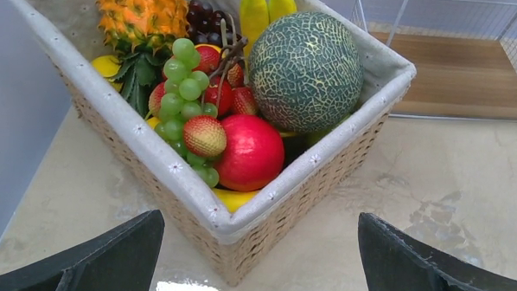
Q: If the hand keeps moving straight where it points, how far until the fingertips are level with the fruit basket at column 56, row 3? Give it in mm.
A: Approx. 297 millimetres
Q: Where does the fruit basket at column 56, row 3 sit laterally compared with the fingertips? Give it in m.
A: Left by 0.233 metres
